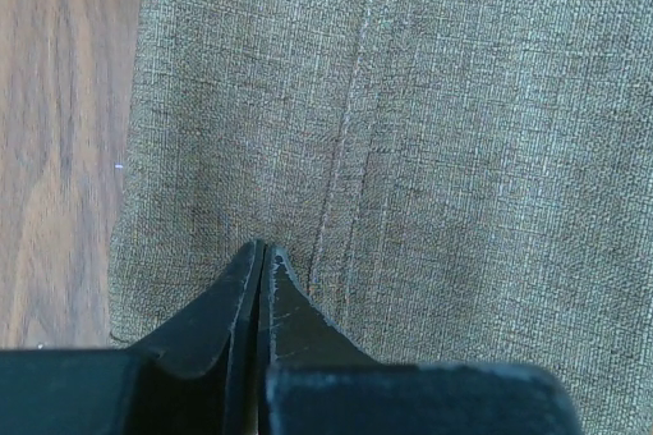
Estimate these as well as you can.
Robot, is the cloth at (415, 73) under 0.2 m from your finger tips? Yes.
